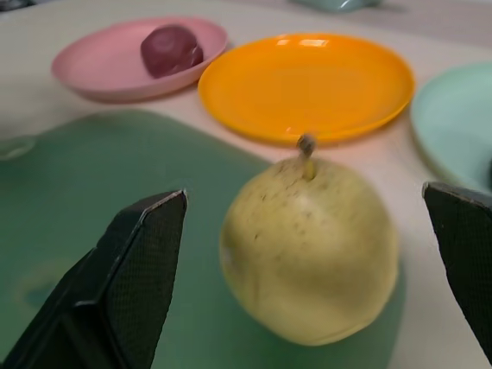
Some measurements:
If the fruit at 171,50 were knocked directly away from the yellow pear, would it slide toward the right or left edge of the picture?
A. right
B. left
B
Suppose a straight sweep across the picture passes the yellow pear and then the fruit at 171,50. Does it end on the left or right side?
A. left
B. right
A
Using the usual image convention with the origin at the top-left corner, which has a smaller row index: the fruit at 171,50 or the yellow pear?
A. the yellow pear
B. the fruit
B
